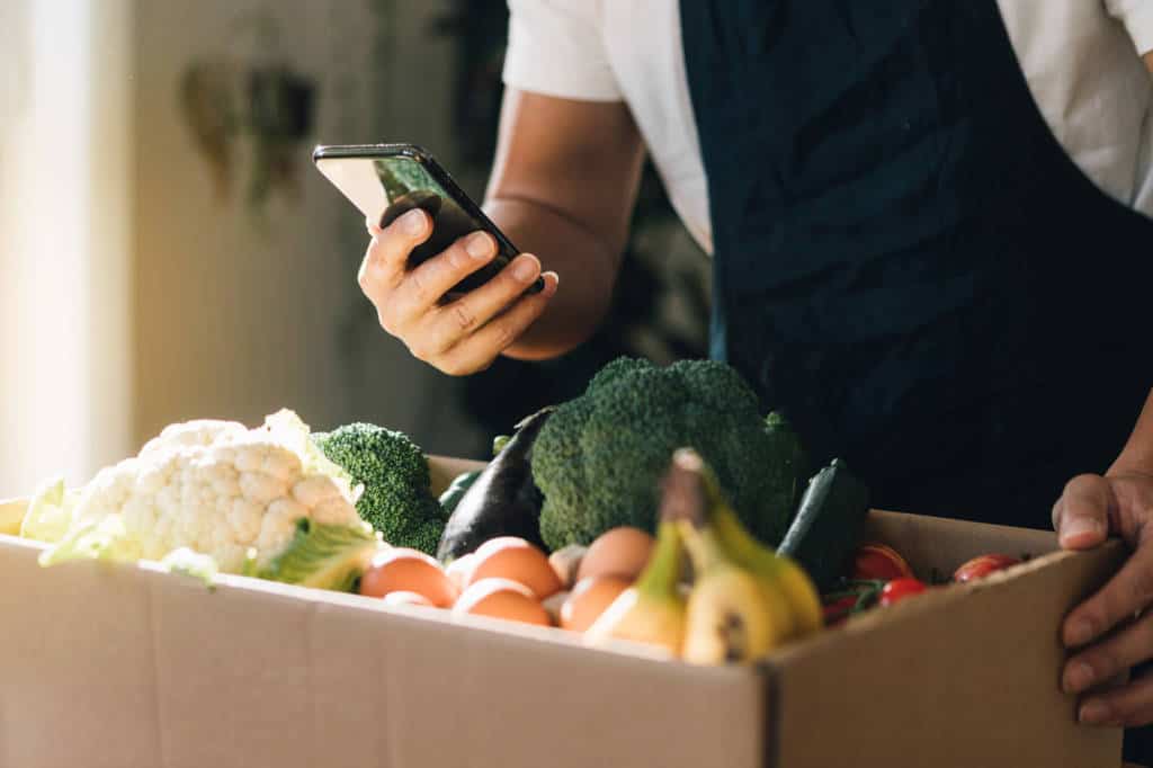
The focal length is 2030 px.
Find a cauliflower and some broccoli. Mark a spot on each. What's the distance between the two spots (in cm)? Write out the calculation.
Cauliflower: pixel (223, 506), depth ≈ 104.0 cm
Broccoli: pixel (643, 440), depth ≈ 108.8 cm
Offset across the image ≈ 22.0 cm
Depth offset = 108.8 − 104.0 = 4.8 cm
Total distance = √(offset across the image² + depth offset²) = √(22.0² + 4.8²) = 22.5 cm
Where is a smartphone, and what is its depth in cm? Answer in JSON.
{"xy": [410, 190], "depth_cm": 116.9}
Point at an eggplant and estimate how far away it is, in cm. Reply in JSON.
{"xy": [499, 498], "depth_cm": 115.5}
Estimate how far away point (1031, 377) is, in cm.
134.3
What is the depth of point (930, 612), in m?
0.895
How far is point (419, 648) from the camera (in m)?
0.897
